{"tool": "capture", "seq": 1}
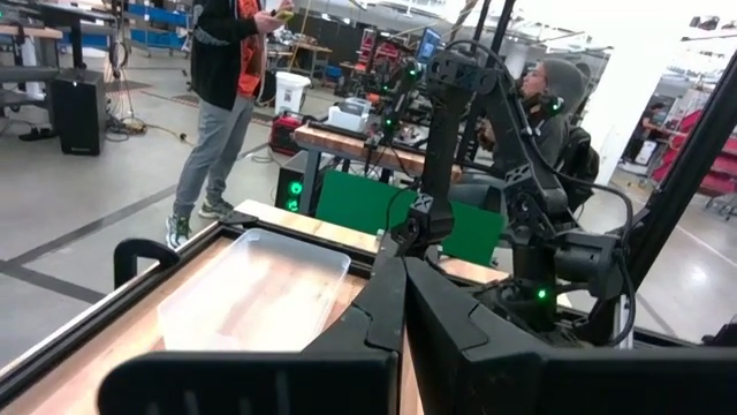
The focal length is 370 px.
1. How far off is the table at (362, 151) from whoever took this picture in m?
about 1.69 m
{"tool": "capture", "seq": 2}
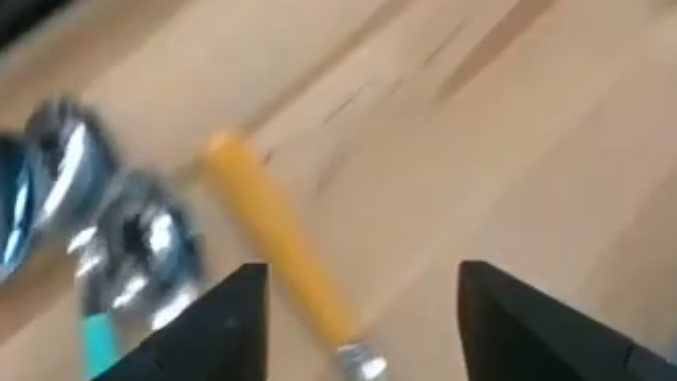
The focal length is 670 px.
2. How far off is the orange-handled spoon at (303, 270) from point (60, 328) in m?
about 0.09 m
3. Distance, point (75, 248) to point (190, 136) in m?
about 0.06 m
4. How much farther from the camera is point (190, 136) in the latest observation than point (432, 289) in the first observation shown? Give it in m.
0.19 m
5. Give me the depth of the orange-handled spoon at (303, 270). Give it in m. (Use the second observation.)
about 0.26 m
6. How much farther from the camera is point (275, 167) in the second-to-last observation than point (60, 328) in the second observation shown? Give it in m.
3.35 m
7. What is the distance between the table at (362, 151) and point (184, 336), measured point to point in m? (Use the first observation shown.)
about 1.33 m
